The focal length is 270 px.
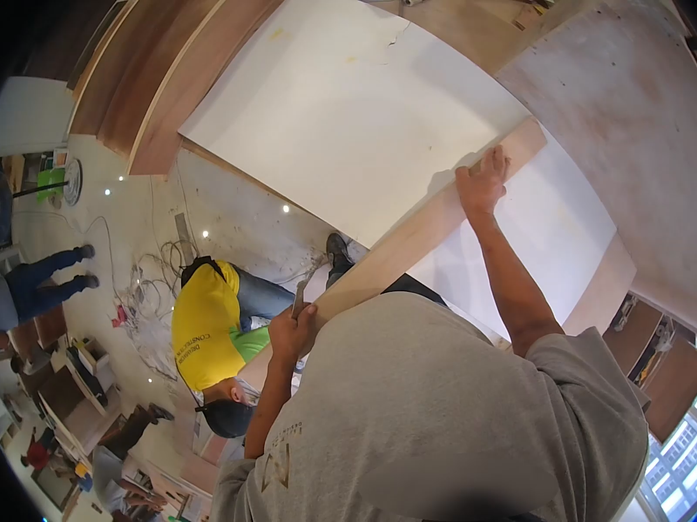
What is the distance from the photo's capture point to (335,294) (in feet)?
1.79

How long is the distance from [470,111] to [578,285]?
58.2cm

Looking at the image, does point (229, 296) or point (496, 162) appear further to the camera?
point (229, 296)

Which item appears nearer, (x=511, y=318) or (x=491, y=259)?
(x=511, y=318)

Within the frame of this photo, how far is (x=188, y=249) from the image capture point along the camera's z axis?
1.34 metres

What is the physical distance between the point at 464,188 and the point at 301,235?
992 millimetres

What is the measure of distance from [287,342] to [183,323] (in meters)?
0.65

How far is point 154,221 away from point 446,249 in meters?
1.59

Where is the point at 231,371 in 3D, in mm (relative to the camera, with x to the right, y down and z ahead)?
(-419, 383, 826)

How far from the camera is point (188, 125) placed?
0.47m

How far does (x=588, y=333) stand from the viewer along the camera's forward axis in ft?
0.77

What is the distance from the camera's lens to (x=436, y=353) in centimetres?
26.4

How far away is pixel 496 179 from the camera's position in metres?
0.42

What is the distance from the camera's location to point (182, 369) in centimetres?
81.7

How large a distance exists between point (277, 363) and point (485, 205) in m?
0.48

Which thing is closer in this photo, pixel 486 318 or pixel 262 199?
pixel 486 318

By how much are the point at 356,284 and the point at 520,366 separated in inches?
14.41

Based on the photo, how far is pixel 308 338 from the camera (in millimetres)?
494

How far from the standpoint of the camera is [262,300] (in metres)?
1.15

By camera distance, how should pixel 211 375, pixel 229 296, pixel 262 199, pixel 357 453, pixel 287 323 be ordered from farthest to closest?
pixel 262 199, pixel 229 296, pixel 211 375, pixel 287 323, pixel 357 453

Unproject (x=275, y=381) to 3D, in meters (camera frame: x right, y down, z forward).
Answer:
(-0.141, 0.224, 0.452)

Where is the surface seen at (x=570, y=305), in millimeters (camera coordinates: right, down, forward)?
(656, 128, 586)

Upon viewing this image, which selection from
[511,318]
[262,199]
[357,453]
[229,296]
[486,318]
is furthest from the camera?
[262,199]
